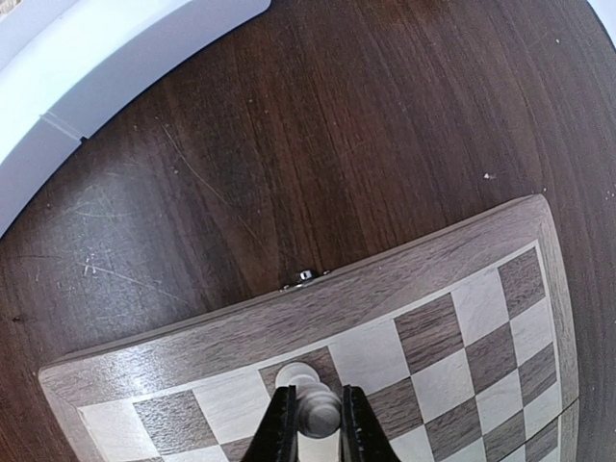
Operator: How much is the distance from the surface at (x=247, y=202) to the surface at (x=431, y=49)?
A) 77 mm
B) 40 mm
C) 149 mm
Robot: C) 149 mm
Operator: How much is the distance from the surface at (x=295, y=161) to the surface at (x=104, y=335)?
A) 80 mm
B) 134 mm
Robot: B) 134 mm
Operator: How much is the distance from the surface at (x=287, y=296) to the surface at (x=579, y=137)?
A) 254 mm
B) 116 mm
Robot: A) 254 mm
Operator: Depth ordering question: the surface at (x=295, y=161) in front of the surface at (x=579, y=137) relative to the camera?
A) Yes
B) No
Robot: A) Yes
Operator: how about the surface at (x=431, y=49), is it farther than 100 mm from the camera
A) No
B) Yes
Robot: B) Yes
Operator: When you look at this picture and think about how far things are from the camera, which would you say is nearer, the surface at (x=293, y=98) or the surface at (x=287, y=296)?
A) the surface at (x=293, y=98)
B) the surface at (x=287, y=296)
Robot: B) the surface at (x=287, y=296)
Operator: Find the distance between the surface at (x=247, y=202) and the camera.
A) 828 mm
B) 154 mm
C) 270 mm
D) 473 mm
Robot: B) 154 mm
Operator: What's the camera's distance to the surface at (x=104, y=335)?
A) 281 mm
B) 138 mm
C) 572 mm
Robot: B) 138 mm
